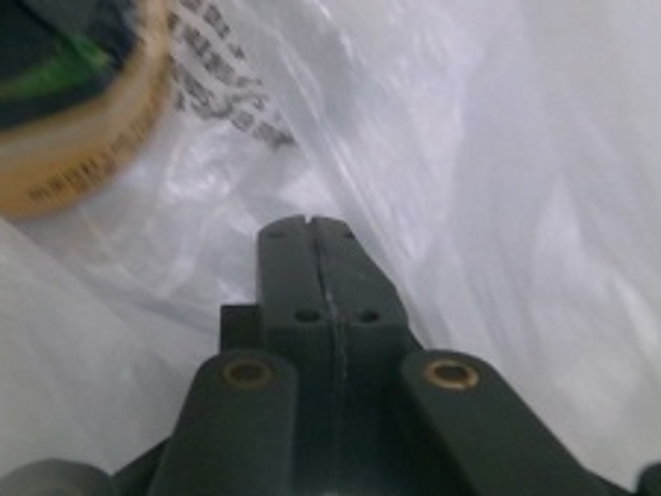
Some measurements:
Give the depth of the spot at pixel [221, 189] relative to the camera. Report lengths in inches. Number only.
5.4
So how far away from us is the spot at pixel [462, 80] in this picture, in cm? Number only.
16.4
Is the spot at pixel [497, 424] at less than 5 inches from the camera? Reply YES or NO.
YES
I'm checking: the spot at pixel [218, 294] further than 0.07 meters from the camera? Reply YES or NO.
YES
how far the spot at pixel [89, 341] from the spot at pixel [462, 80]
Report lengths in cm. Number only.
11.0
